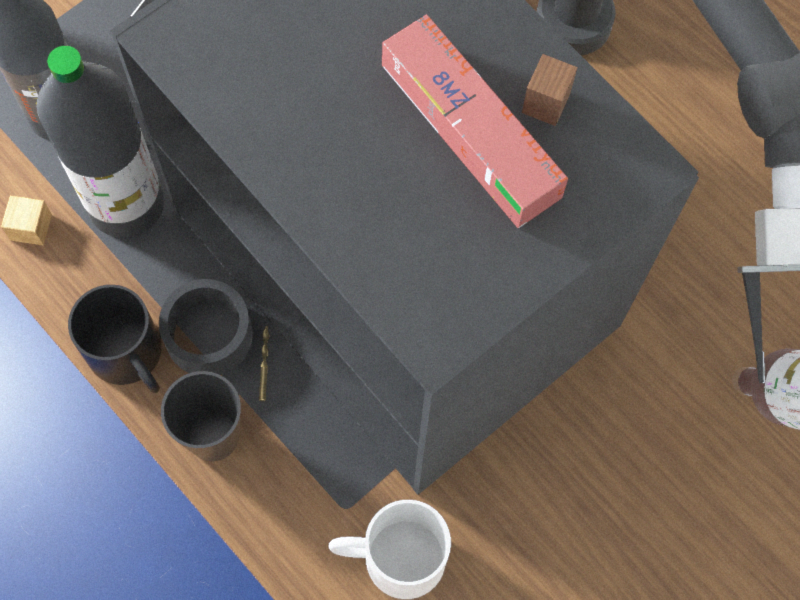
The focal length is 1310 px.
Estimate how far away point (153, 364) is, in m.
1.412
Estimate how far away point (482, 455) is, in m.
1.393
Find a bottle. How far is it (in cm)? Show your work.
Pixel: (100, 144)
Edge pixels: (60, 160), (137, 121)
Apparent size = sqrt((137 - 60)^2 + (160 - 121)^2) = 86 px
Real size: about 8.7 cm
Distance = focal length * real size / apparent size = 1310 * 8.7 / 86 = 132.5 cm
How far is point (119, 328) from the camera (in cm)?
143.2
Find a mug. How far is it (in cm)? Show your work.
Pixel: (114, 333)
Edge pixels: (92, 289), (137, 380)
Apparent size = sqrt((137 - 92)^2 + (380 - 289)^2) = 102 px
Real size: about 10.9 cm
Distance = focal length * real size / apparent size = 1310 * 10.9 / 102 = 140.0 cm
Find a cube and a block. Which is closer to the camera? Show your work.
Cube: pixel (26, 220), depth: about 143.7 cm
Block: pixel (549, 89), depth: about 107.1 cm
Compare the depths: 107.1 < 143.7
Answer: block
